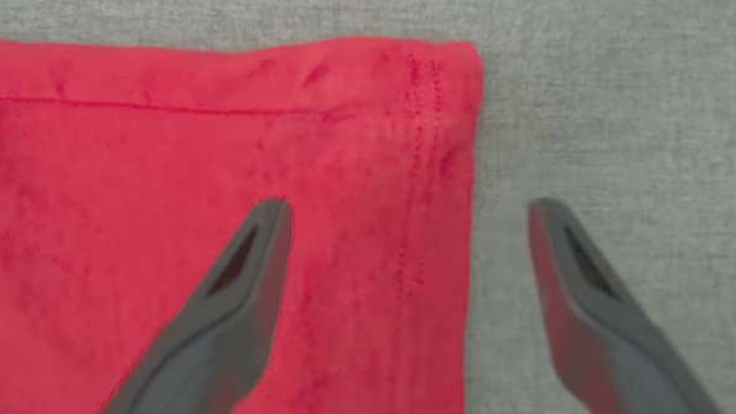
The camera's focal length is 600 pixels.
Q: distance between the surface at (x=76, y=7) and the red hem located at (x=355, y=114)? A rough figure will do. Answer: 84 millimetres
Can you tell how far the red hem located at (x=355, y=114) is from the camera? A rough figure will do. Answer: 154 millimetres
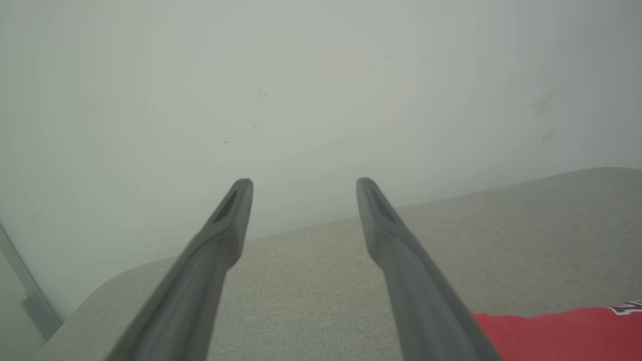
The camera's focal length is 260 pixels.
Q: distance between the garment located at (x=562, y=332) and the surface at (x=438, y=47)? A rough figure will do. Answer: 573 millimetres
Can you tell how far the garment located at (x=562, y=332) is from the camera? A rough figure will do. Answer: 239 millimetres
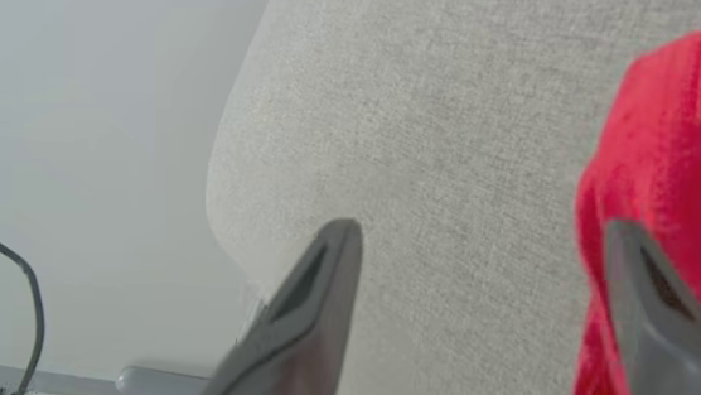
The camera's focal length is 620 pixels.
Q: distance between the surface at (x=629, y=297) and the surface at (x=46, y=70)? A rough figure will do. Answer: 895 millimetres
Can you tell how far the surface at (x=449, y=4) is from the camera? A rough figure will do. Answer: 279 millimetres
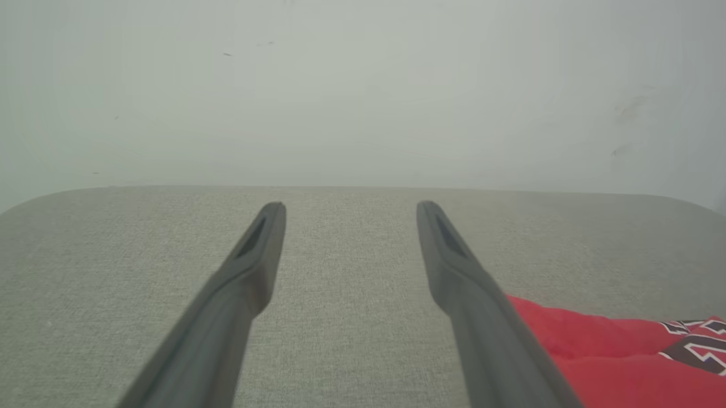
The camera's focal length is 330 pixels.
Q: distance between the surface at (x=598, y=232) and the surface at (x=219, y=242)? A rough figure will do. Answer: 449 millimetres
Can you tell how far the garment located at (x=643, y=375) is from the camera? A rough figure will do. Answer: 209 millimetres
